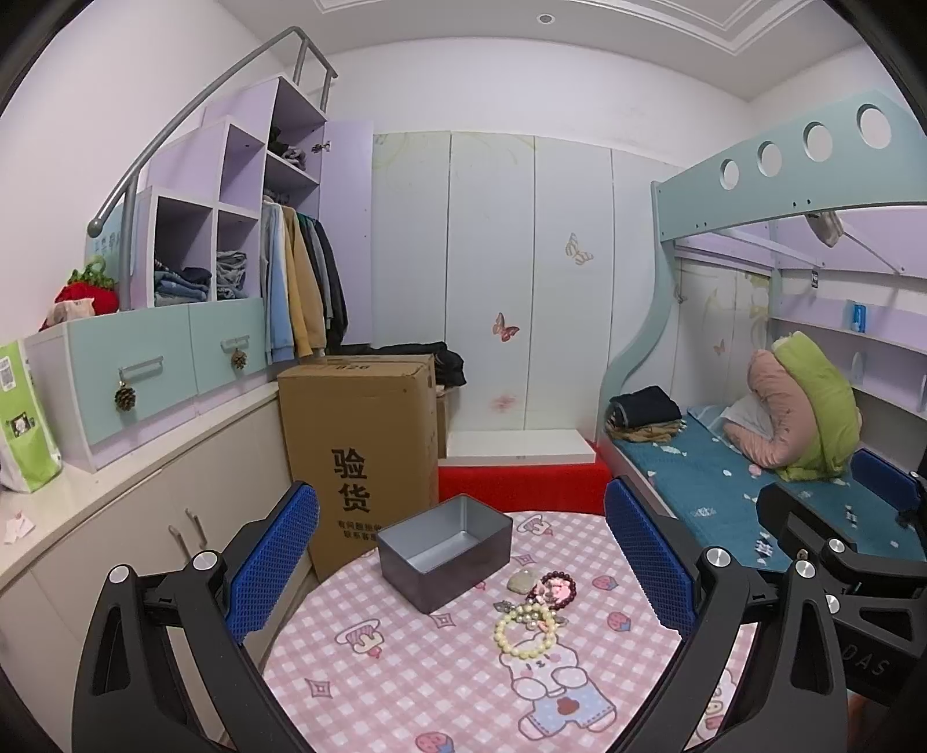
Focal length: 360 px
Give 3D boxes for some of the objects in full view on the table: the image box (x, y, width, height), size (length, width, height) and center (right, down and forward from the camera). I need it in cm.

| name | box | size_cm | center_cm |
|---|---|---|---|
| gray metal box | [378, 495, 135, 119] | [16.2, 11.0, 6.8] | [-2.2, 21.3, 40.3] |

